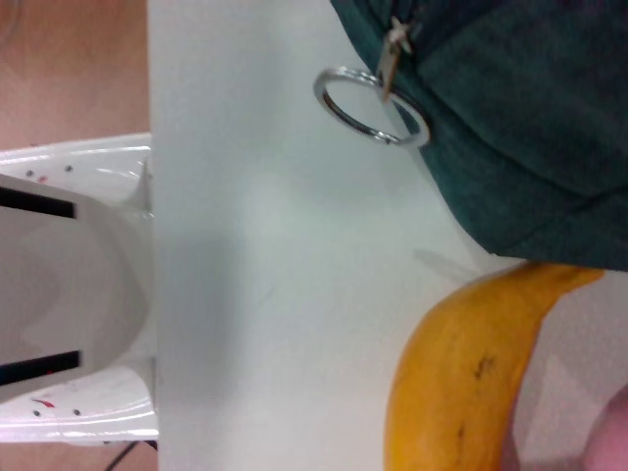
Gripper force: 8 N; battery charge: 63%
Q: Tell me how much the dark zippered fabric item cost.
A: Can't tell from the photo
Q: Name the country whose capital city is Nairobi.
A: Kenya
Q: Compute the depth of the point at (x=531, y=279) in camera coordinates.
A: 199 mm
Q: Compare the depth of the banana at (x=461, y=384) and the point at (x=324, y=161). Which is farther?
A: The point at (x=324, y=161)
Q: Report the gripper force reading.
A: The gripper force is 8 N.
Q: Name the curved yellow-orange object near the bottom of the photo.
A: A banana
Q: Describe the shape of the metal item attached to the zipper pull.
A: It is a round ring.
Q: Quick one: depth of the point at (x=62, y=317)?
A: 595 mm
